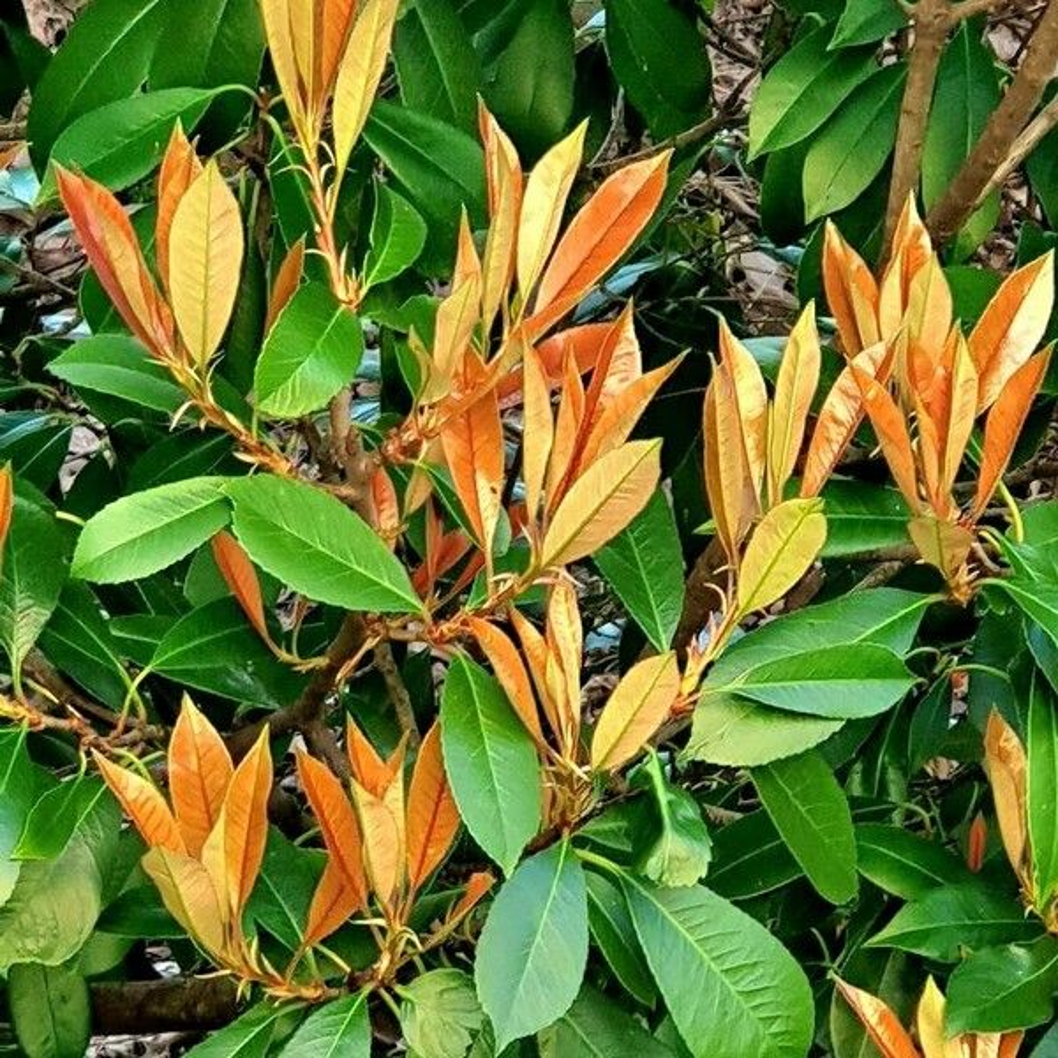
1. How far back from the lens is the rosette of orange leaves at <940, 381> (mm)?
approx. 934 mm
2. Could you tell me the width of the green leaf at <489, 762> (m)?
approx. 0.037 m
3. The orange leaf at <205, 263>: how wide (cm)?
approx. 2.9 cm
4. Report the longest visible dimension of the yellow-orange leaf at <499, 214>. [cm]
approx. 9.4 cm
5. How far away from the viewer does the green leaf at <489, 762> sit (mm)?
approx. 889 mm
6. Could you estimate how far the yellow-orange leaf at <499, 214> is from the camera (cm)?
approx. 88.5 cm
